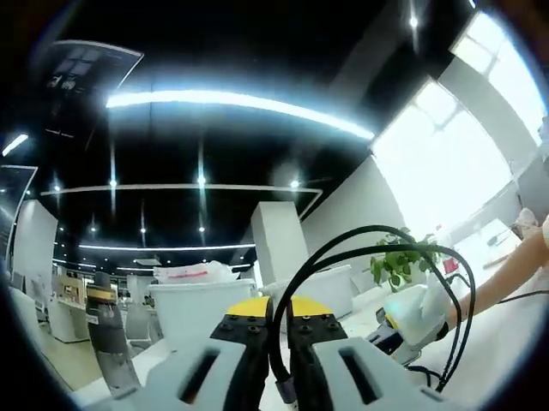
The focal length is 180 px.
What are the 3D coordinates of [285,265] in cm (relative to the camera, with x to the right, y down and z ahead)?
(8.1, 94.8, 293.9)

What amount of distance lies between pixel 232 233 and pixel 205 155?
2.721 metres

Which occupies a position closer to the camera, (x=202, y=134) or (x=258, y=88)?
(x=258, y=88)

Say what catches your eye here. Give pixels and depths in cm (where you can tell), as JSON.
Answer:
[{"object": "potted plant", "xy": [395, 265], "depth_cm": 73.1}, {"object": "black data cable", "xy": [371, 235]}, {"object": "bottle", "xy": [105, 338]}]

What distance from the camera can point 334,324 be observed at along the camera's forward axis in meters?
0.065

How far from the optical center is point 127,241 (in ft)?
12.519

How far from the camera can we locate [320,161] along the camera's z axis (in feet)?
10.036

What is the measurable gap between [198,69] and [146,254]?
228.32 inches

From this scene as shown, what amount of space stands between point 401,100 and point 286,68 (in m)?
1.843

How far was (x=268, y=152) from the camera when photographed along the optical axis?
2.720 meters

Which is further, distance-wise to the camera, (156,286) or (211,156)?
(211,156)

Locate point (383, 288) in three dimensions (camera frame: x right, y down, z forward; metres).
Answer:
(0.738, 0.567, 1.046)

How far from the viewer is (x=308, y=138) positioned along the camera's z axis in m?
2.590

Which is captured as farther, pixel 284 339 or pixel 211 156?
pixel 211 156

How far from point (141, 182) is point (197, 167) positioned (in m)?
1.185

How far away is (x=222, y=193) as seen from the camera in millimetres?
3418

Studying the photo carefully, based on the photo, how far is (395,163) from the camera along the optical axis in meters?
2.310

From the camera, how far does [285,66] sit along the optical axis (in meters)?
1.549
